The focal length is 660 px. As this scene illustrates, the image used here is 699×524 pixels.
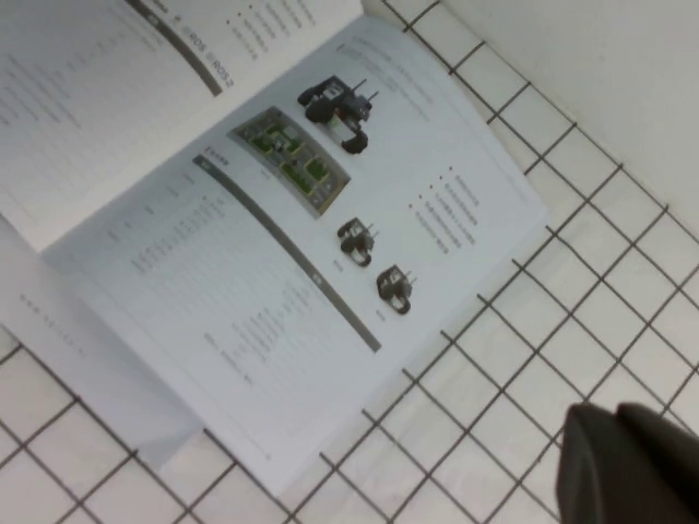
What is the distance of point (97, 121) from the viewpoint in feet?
1.339

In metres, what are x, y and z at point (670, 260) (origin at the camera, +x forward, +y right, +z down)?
(0.528, 0.255, -0.013)

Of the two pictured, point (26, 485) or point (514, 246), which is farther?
point (514, 246)

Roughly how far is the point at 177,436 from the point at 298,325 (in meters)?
0.101

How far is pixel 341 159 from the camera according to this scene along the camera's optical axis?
457mm

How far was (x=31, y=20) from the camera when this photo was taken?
16.16 inches

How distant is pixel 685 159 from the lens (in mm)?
493

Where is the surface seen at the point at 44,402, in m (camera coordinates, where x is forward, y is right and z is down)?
(0.408, -0.185, 0.077)

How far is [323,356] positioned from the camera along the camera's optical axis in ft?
1.440

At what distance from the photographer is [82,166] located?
40.8 cm

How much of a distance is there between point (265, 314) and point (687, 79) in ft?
1.037

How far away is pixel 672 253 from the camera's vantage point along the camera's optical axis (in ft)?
1.736

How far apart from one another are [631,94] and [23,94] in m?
0.405

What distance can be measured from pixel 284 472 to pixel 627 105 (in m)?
0.357

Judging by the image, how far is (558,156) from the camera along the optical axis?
530 millimetres

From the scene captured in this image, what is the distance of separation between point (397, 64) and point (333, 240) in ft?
0.469

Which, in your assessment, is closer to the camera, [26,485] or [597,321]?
[26,485]

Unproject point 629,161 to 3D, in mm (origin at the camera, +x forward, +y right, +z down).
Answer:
(531, 224, -92)

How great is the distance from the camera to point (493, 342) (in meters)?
0.482

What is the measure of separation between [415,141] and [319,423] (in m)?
0.209
